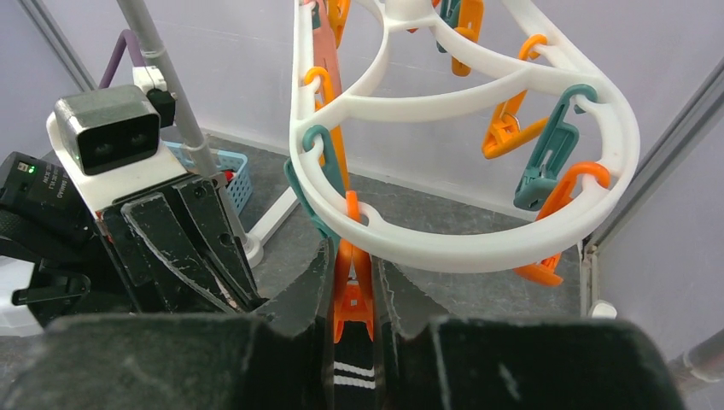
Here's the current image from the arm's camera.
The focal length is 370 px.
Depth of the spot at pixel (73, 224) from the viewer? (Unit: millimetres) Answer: 247 millimetres
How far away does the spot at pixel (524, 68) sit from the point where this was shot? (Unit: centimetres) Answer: 15.1 centimetres
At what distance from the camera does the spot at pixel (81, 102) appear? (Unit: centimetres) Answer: 18.6 centimetres
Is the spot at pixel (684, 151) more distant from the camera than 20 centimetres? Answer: Yes
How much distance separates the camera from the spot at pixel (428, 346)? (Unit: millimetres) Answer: 38 millimetres
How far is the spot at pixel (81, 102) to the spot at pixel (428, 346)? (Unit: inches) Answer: 8.7 inches
